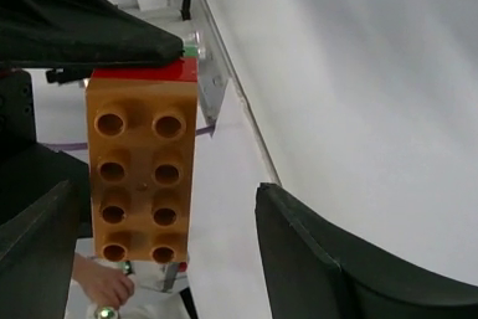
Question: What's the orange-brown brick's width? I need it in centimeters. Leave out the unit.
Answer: 3.1

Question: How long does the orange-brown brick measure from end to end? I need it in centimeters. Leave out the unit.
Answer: 6.2

